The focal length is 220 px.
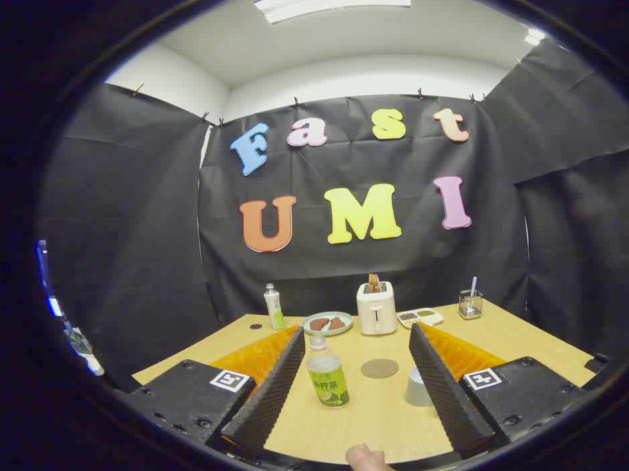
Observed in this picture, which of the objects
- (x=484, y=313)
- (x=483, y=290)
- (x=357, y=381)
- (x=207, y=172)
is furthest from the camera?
(x=207, y=172)

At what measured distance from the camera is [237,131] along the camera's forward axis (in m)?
1.165

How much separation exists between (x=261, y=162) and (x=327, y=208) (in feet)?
1.606

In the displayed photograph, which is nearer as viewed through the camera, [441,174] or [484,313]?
[484,313]

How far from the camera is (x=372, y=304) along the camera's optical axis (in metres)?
0.624

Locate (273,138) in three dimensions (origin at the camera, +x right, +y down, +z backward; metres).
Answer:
(-0.271, -0.642, -1.129)

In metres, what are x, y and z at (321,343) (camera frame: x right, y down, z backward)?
(0.003, 0.192, -0.296)

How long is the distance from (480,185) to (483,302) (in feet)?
2.340

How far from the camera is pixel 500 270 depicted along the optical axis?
0.789 meters

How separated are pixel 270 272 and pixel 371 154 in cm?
84.6

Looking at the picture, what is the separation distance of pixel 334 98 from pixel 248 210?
0.951 m

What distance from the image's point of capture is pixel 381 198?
983 millimetres

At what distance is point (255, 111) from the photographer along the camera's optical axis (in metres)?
1.216

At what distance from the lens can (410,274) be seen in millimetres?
898

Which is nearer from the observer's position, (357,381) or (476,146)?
(357,381)

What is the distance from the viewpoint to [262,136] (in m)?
1.141

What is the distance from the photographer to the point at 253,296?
100.0 centimetres
